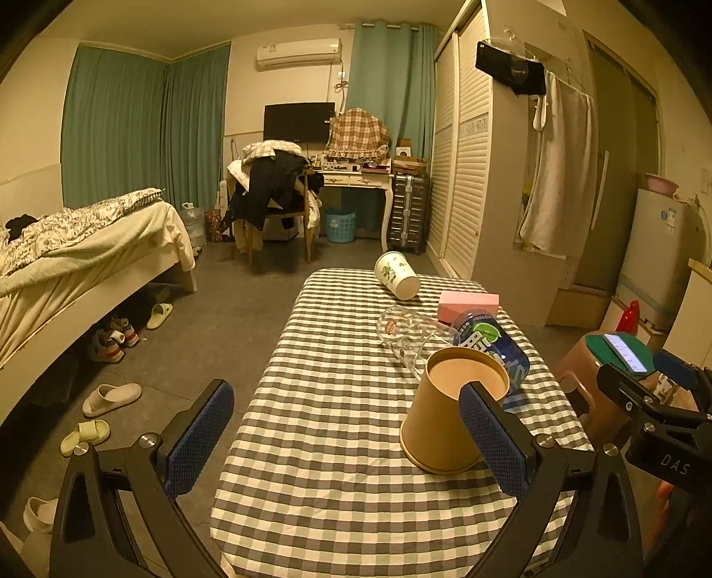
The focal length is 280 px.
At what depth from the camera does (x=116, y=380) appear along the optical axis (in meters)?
0.774

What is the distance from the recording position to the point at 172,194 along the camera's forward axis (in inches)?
110.15

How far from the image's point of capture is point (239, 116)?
2.386 m

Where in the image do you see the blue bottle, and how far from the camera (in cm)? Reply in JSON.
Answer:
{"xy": [492, 345], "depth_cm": 27.4}

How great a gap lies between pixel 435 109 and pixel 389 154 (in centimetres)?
68.5

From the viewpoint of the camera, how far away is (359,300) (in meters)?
0.487

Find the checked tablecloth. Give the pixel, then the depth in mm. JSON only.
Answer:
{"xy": [337, 400], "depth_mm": 272}

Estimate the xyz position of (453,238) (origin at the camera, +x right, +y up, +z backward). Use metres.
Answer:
(0.682, 0.359, -1.825)

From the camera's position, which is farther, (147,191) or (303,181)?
(303,181)

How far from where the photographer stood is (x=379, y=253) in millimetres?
2408

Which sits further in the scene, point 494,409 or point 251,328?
point 251,328

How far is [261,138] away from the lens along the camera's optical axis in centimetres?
247.7

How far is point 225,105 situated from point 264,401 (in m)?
3.326

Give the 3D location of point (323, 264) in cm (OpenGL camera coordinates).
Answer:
(-24.4, 18.9, -208.2)

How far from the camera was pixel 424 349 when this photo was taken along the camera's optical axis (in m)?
0.360

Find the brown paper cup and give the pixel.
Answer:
[452, 410]

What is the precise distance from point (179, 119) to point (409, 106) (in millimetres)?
2693

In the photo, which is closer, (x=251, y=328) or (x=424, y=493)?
(x=424, y=493)

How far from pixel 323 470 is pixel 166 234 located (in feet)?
4.789

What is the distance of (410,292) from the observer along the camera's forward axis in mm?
491
